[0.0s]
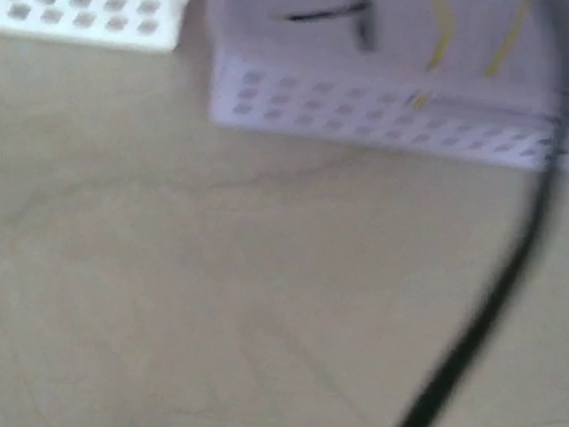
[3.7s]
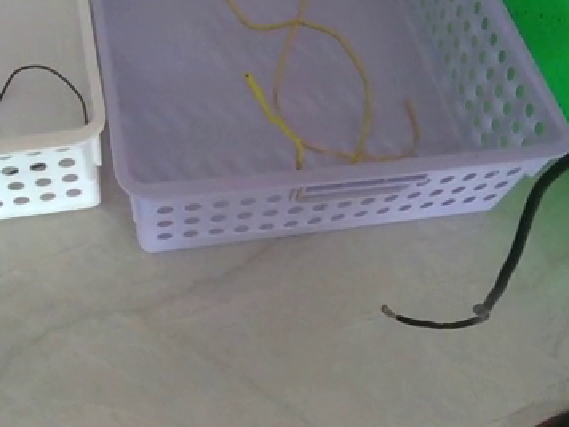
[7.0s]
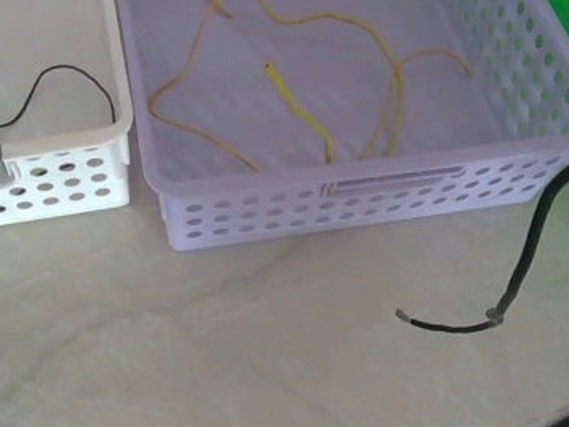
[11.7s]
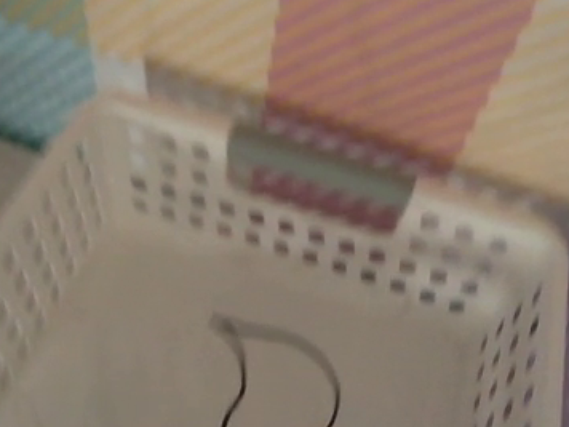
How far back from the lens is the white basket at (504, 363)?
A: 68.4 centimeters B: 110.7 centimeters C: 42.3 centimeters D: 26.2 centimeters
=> D
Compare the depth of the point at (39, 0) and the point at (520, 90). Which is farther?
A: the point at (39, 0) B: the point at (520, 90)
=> A
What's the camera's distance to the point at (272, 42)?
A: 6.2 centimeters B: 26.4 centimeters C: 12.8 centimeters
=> B
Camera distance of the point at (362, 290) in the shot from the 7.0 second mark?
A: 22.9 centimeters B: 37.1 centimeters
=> B
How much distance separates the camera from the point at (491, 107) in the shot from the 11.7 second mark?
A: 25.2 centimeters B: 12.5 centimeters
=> A
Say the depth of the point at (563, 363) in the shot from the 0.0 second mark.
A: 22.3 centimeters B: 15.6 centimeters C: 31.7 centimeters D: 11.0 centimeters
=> C
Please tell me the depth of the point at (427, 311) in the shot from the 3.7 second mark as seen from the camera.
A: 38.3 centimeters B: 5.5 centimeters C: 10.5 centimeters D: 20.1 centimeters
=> A
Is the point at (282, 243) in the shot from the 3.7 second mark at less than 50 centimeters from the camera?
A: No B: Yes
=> B
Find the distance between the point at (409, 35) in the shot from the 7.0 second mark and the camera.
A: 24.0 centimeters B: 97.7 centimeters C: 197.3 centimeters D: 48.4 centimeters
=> D
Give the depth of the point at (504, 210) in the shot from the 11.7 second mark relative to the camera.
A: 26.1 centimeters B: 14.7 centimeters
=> A
